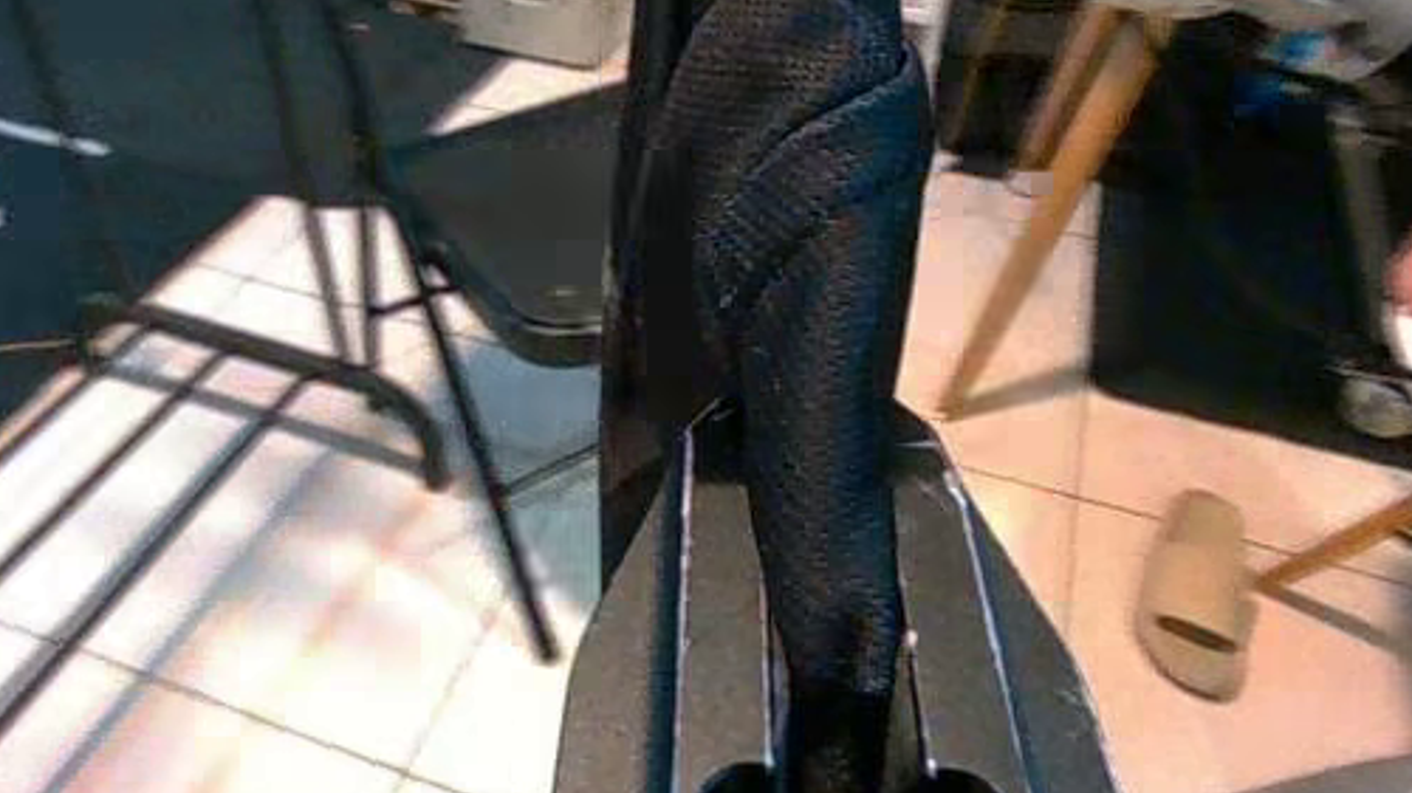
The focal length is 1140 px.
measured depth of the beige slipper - 112 cm.
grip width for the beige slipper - 11 cm.
